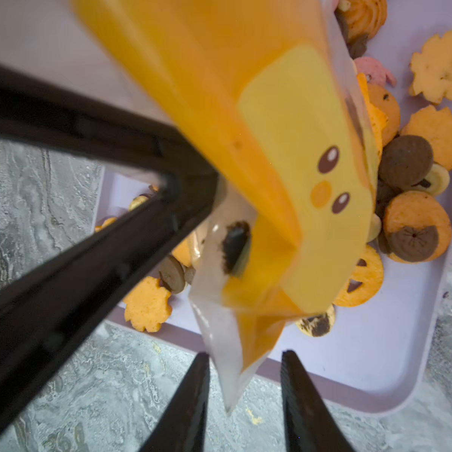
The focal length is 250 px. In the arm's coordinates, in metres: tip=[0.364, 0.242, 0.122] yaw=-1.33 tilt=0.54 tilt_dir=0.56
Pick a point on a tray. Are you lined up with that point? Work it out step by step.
Tray: at (366, 363)
Going straight down, the gripper lands at: (243, 366)
Gap right in the picture ~ 0.071 m
Gap up in the picture ~ -0.040 m
Picture right, in the arm's axes = (cos(yaw), sin(yaw)) = (cos(-1.33), sin(-1.33)) = (0.238, -0.971)
Picture up, in the arm's axes = (-sin(yaw), cos(yaw)) = (0.971, 0.238)
Move = gap right * picture right + gap up * picture up = 0.071 * (0.238, -0.971) + (-0.040) * (0.971, 0.238) = (-0.022, -0.078) m
Goal = tip + move = (0.364, 0.242) + (-0.022, -0.078) = (0.342, 0.164) m
Distance to move = sqrt((-0.022)**2 + (-0.078)**2) = 0.081 m
Lined up (within 0.02 m)? 0.081 >= 0.02, so no
